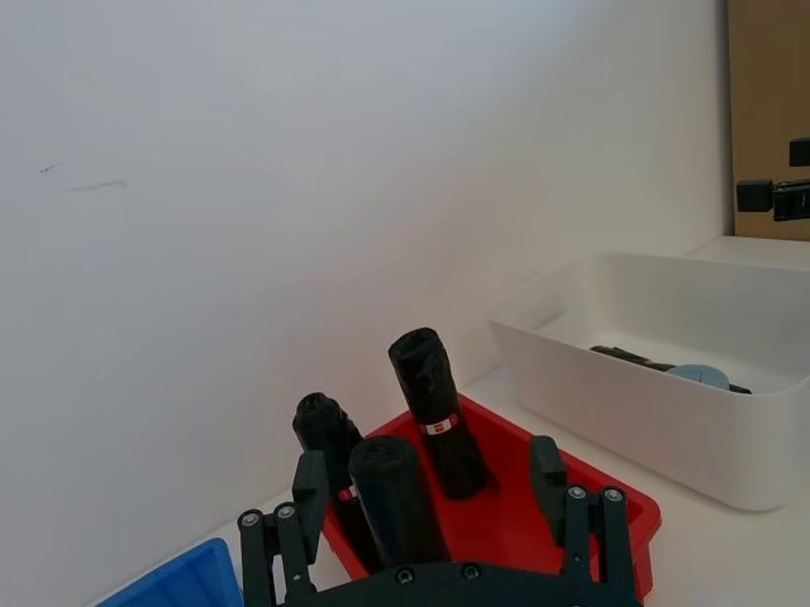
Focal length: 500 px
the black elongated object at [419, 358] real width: 37 mm
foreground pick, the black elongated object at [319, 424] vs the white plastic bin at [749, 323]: the black elongated object
